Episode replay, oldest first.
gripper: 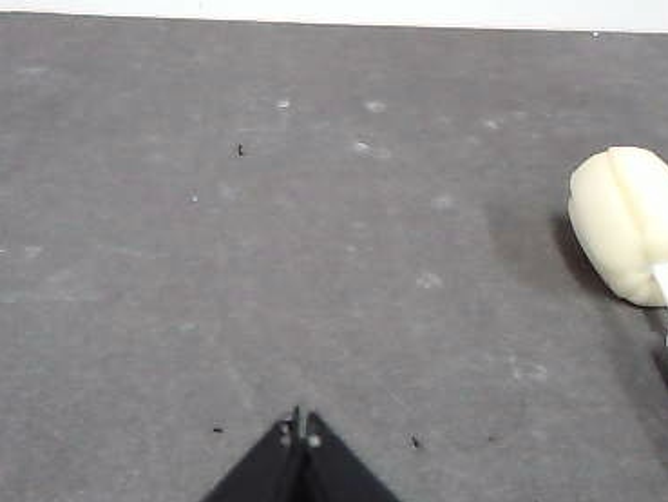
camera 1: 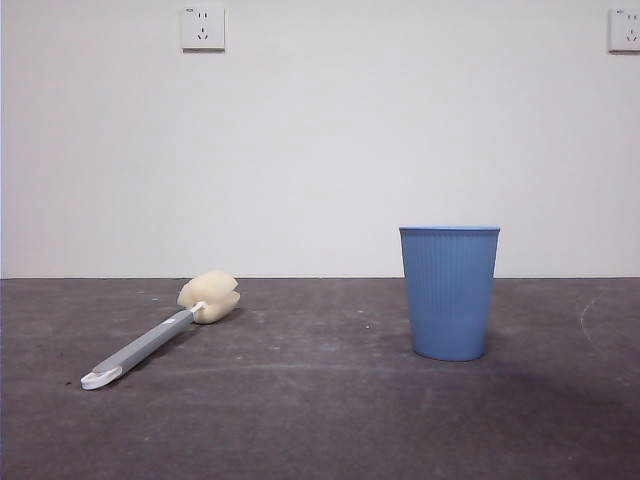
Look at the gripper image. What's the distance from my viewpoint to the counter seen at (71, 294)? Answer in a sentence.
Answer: Its depth is about 360mm.
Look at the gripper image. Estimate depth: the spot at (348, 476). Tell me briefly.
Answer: 107mm.
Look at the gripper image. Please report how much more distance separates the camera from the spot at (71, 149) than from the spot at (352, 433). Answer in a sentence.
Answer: I'd say 188mm.
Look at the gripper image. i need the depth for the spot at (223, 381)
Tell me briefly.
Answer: 318mm from the camera.
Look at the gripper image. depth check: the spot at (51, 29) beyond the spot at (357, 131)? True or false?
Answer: True.
